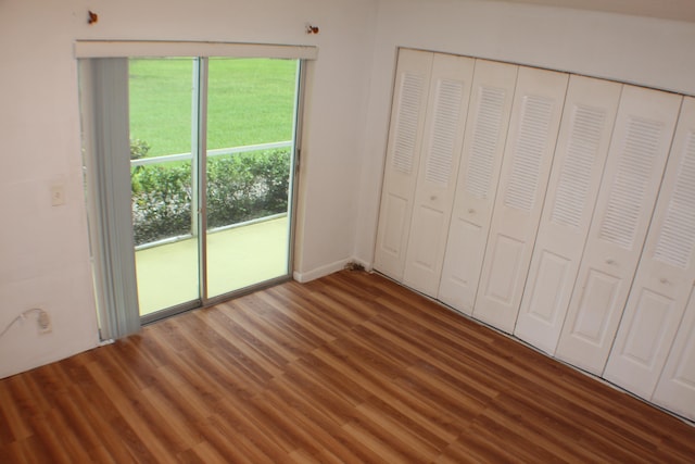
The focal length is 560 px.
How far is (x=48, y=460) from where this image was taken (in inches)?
123

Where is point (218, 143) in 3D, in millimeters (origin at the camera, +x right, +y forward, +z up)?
(-1050, 4547, 717)

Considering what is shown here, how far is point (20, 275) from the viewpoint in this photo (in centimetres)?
358

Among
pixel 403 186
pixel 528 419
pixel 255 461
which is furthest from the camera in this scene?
pixel 403 186

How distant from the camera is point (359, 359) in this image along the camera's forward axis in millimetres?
4340

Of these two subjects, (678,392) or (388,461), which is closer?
(388,461)

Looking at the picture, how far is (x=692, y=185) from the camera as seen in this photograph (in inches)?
145

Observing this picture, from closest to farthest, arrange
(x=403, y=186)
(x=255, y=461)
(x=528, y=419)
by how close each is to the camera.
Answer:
(x=255, y=461), (x=528, y=419), (x=403, y=186)

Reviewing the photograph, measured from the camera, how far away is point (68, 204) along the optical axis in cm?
367

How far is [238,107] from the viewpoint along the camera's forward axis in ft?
15.0

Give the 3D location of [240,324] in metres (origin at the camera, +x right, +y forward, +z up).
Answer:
(-0.88, 4.59, -0.76)

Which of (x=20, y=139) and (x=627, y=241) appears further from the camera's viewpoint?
(x=627, y=241)

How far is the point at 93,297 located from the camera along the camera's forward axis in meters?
3.96

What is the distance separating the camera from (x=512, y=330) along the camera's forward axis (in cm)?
482

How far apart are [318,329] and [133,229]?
1.67 meters

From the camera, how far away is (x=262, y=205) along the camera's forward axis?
508 cm

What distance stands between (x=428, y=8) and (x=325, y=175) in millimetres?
1708

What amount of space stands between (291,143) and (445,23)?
1.68m

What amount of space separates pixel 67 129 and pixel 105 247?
87cm

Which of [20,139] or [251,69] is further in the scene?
[251,69]

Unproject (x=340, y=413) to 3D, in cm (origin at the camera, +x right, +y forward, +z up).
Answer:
(-5, 374, -122)

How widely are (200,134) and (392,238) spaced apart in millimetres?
2157

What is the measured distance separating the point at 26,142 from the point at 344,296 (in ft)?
9.51
